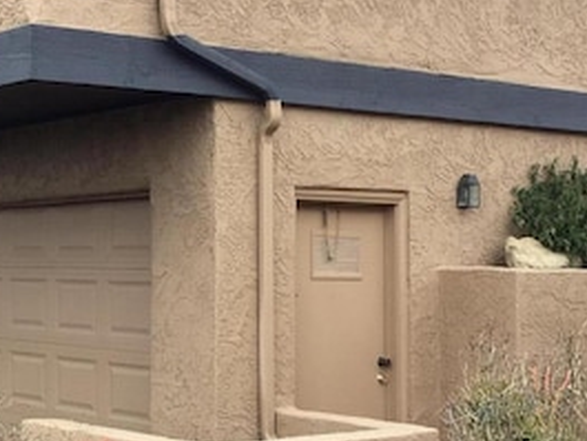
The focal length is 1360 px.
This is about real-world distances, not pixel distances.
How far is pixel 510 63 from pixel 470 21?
22.0 inches

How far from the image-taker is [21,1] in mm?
8047

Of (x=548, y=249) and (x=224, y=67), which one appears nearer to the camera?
(x=224, y=67)

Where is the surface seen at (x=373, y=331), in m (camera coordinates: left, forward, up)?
(-0.56, 9.82, -0.79)

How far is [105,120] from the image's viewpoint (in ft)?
31.1

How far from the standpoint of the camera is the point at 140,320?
952 cm

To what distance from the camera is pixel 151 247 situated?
9.20 meters

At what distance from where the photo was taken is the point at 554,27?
37.4 feet

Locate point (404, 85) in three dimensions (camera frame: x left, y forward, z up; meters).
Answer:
(-0.80, 9.95, 0.98)

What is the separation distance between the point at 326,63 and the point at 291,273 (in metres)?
1.51

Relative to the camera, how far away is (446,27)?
10428 mm

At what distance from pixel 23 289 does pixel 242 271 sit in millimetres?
2720

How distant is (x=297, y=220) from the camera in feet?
30.8

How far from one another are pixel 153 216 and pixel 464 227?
2574mm

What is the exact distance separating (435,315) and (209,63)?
2.73 metres

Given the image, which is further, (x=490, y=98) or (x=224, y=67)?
(x=490, y=98)

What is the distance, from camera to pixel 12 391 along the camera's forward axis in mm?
10806

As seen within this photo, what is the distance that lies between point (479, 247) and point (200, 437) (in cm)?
300

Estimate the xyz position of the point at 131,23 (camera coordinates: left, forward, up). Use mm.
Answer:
(1014, 8450, 1241)

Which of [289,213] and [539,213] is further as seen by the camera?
[539,213]

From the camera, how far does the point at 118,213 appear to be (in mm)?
9729
